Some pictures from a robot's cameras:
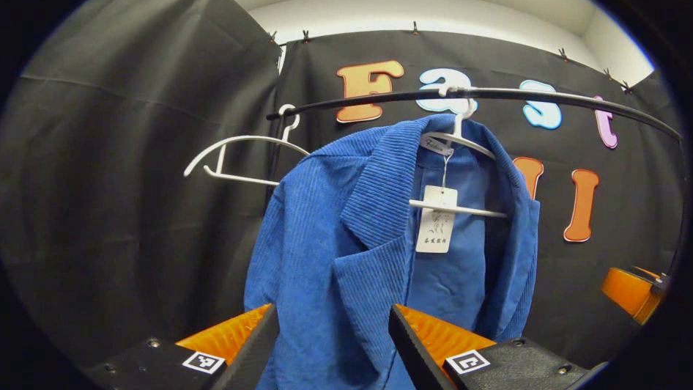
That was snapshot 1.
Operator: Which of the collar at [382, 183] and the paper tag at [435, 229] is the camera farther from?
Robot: the paper tag
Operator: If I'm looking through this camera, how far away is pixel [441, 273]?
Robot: 29.3 centimetres
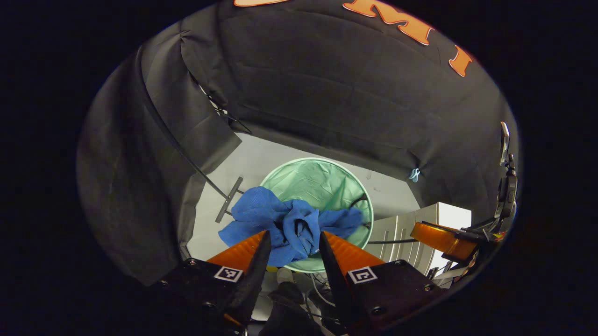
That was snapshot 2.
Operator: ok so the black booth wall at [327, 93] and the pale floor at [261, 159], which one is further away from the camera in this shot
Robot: the pale floor
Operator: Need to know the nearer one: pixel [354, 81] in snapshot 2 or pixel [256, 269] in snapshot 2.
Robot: pixel [256, 269] in snapshot 2
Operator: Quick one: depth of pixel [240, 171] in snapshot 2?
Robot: 96.5 centimetres
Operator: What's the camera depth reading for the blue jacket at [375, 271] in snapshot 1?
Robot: 21.9 centimetres
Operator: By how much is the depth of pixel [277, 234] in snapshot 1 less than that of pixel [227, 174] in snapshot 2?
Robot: 71.3 centimetres
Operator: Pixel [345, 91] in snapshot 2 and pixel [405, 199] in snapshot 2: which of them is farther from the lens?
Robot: pixel [405, 199] in snapshot 2
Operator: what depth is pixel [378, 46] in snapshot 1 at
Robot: 84.3 centimetres
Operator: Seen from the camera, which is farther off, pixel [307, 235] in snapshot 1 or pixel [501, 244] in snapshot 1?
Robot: pixel [501, 244] in snapshot 1
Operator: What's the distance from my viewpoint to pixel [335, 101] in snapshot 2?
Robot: 63.7 centimetres
